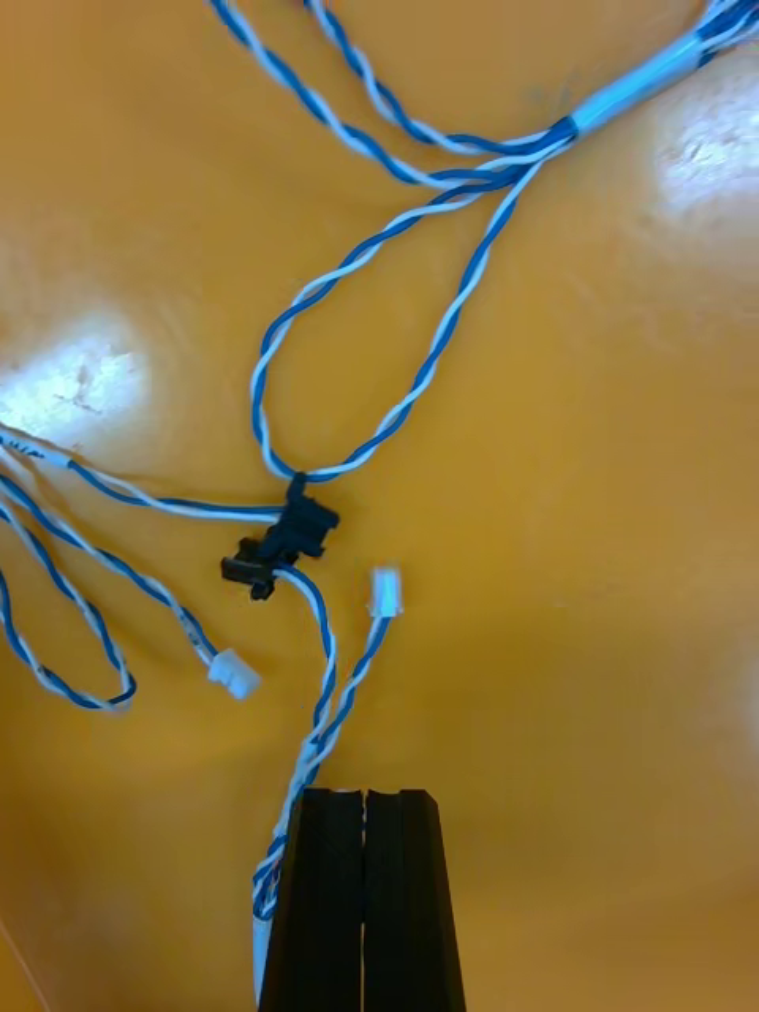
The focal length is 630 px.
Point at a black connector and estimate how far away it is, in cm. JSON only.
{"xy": [301, 525], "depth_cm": 10.6}
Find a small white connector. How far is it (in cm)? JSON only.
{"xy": [228, 669], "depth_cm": 11.4}
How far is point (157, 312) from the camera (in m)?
0.104
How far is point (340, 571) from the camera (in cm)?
11.4
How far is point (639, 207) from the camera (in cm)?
9.9
